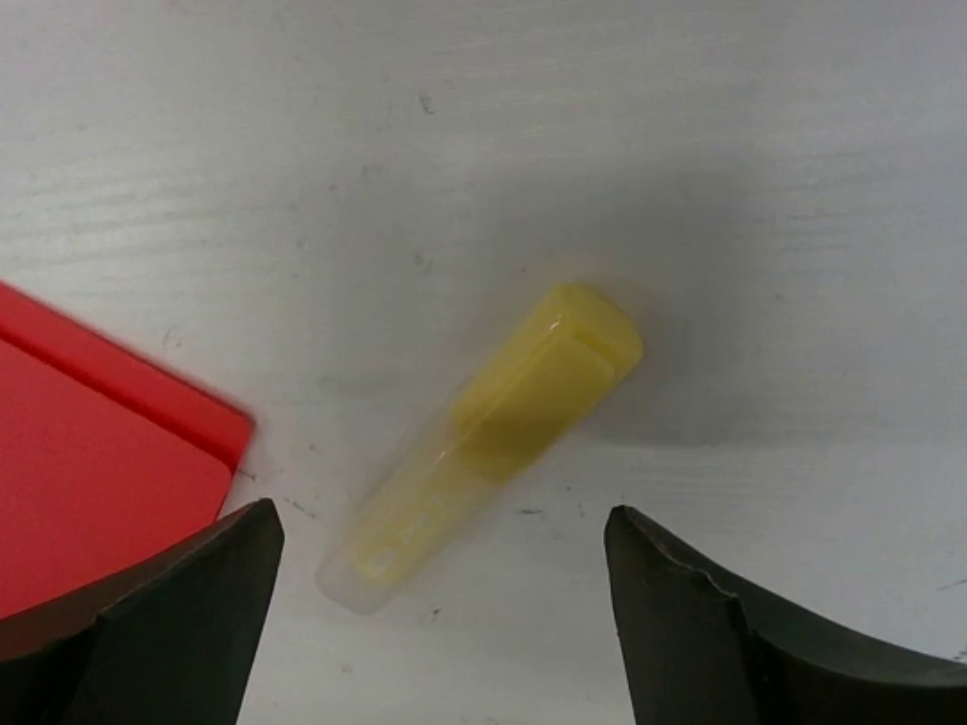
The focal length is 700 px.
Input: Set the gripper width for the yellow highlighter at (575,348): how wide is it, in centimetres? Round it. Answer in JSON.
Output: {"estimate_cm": 2}
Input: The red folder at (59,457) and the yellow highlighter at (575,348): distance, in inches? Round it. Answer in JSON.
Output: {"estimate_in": 6}
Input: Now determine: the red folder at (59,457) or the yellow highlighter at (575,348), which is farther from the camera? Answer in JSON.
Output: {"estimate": "red folder"}
